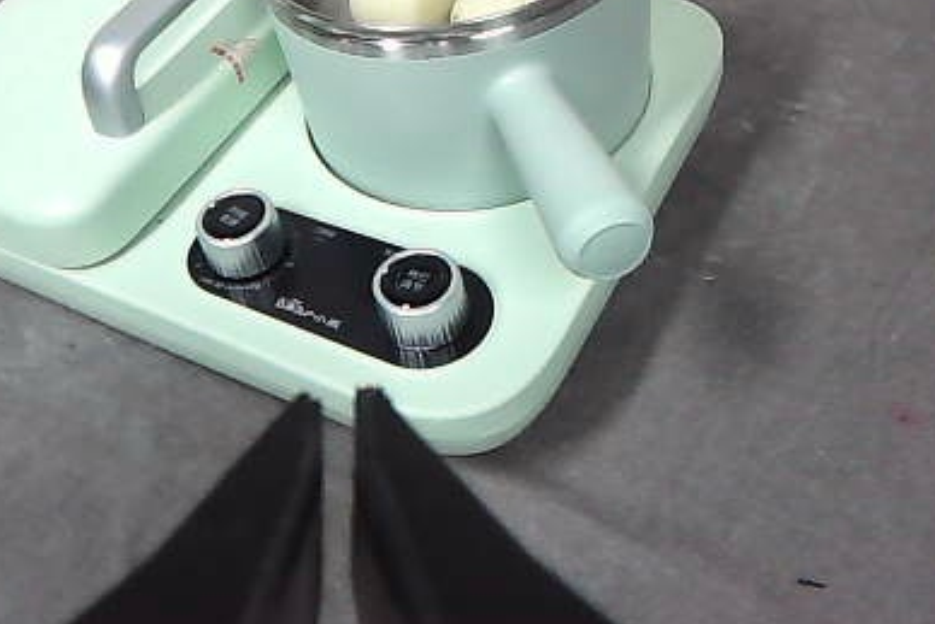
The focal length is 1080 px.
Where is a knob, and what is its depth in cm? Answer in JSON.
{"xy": [242, 237], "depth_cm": 42.7}
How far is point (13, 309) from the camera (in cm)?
53.1
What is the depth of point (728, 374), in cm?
42.0
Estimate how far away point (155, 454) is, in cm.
45.0
